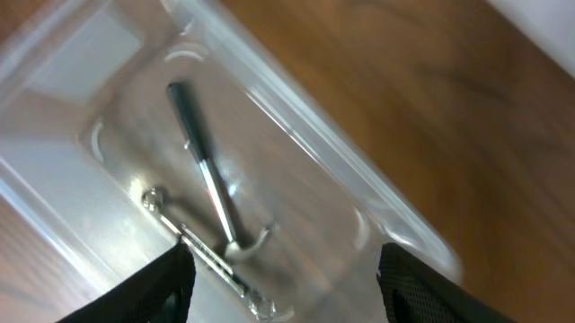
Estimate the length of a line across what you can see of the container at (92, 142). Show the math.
Real span ≈ 28.8 cm
Edge pixels: (99, 290), (305, 92)
Span in pixels = √((305 − 99)² + (290 − 92)²) = 286 px
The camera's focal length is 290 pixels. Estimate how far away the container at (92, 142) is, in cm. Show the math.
Distance from the camera = focal length × real span ÷ span in pixels = 290 × 28.8 ÷ 286 = 29.2 cm
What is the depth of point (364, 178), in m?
0.299
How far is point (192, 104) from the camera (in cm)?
29.2
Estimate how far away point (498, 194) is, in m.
0.305
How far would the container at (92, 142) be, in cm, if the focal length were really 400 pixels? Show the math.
Distance from the camera = focal length × real span ÷ span in pixels = 400 × 28.8 ÷ 286 = 40.3 cm
